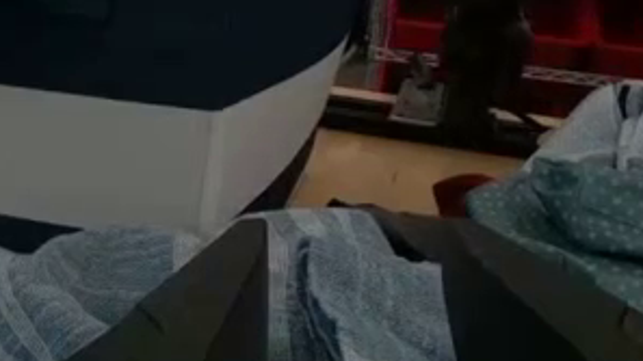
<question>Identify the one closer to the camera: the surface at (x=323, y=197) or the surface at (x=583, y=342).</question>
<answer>Looks like the surface at (x=583, y=342).</answer>
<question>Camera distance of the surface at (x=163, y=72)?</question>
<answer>Looks like 27.2 cm.</answer>
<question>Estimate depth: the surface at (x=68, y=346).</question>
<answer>Looks like 21.8 cm.</answer>
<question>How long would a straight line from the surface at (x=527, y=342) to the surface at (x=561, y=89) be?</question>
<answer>The distance is about 197.7 cm.</answer>
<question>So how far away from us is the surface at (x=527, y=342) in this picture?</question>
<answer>8.0 cm or so.</answer>
